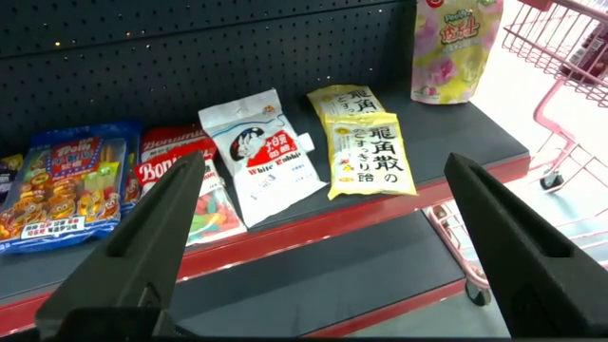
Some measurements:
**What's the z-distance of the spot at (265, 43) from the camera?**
The camera is 0.557 m from the spot at (265, 43).

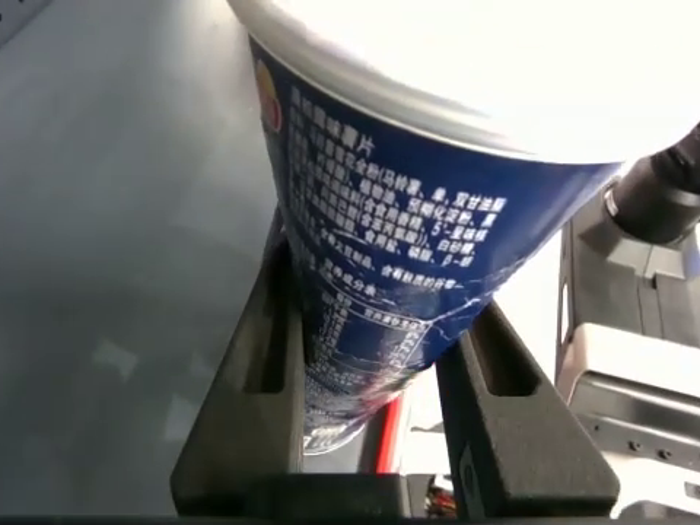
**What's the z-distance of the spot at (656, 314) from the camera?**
The camera is 0.465 m from the spot at (656, 314).

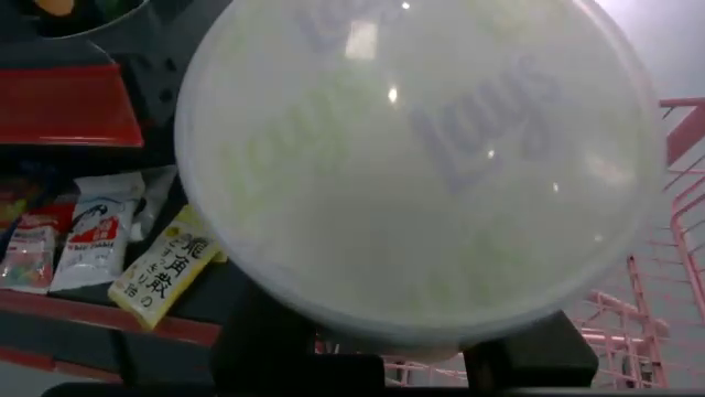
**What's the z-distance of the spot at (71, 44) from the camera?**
The camera is 0.191 m from the spot at (71, 44).

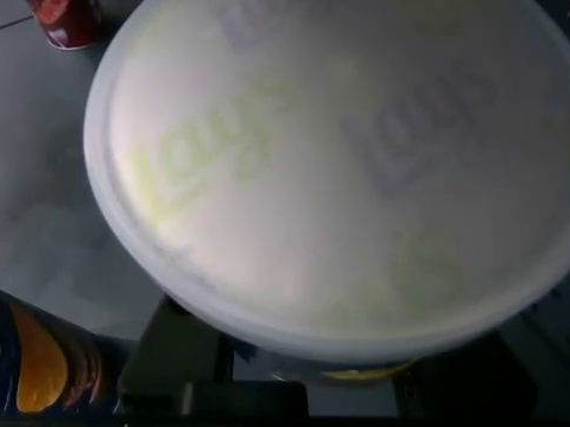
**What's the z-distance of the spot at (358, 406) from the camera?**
The camera is 0.217 m from the spot at (358, 406).

